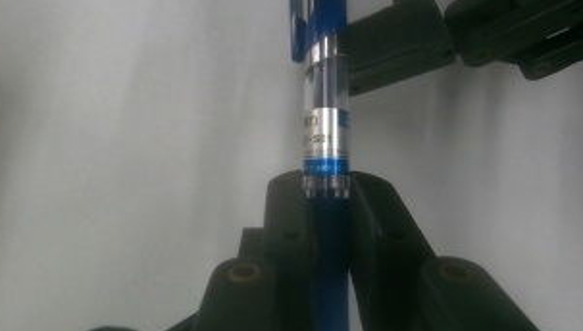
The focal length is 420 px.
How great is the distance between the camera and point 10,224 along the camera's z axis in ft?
0.44

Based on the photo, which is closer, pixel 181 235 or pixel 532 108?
pixel 181 235

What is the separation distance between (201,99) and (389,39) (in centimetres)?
7.0

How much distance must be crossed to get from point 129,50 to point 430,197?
0.402 feet

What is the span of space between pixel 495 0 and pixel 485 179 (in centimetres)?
6.9

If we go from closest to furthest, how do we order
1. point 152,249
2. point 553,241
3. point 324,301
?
point 324,301, point 152,249, point 553,241

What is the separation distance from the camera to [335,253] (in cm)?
8.7

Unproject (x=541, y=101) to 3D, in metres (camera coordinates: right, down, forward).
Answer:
(0.102, -0.026, 0.171)

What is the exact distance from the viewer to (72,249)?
0.443 ft

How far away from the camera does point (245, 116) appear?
153 millimetres

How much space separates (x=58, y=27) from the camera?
0.15m

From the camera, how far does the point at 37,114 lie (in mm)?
143

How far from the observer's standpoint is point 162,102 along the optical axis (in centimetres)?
15.0

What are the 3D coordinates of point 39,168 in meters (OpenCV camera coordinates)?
(-0.085, 0.001, 0.139)

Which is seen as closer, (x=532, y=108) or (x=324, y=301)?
(x=324, y=301)

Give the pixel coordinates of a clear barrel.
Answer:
(326, 114)

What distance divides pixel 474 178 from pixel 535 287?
4.6 cm

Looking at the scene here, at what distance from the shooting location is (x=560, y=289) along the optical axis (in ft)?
0.51
